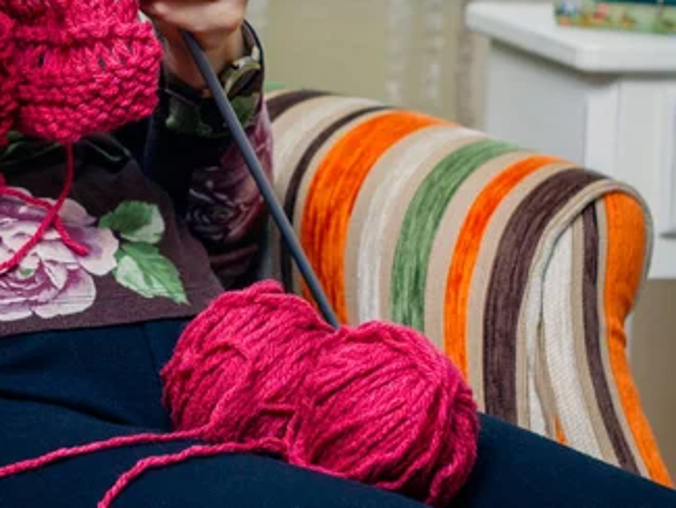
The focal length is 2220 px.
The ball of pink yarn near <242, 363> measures 0.10m across.
